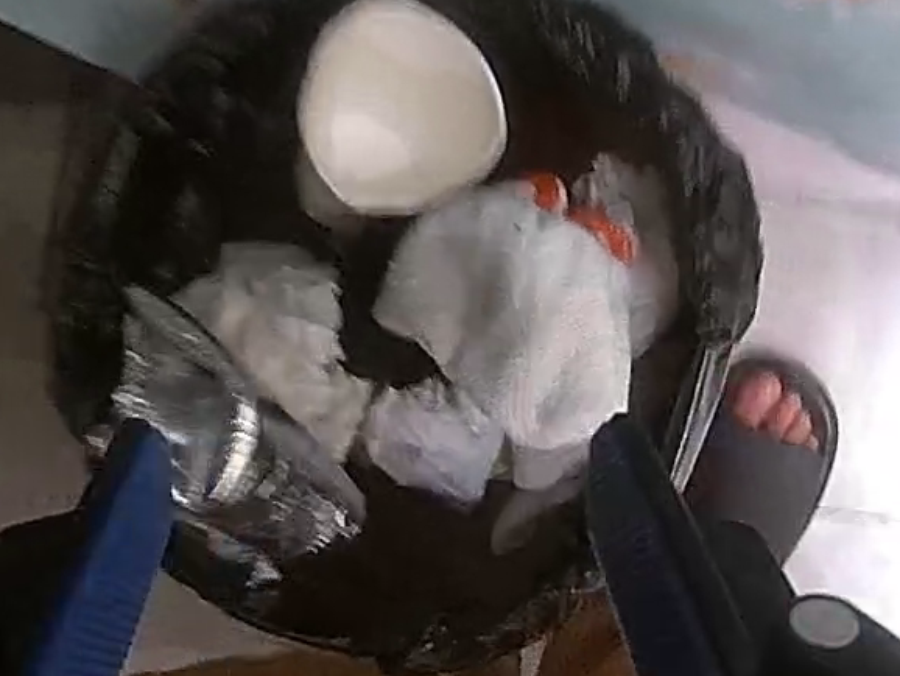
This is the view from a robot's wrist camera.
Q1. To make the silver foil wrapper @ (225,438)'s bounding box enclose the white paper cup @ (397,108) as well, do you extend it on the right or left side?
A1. right

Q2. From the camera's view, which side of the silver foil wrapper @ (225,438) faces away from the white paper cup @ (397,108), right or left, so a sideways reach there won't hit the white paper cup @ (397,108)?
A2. left

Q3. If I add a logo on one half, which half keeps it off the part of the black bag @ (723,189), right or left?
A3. left

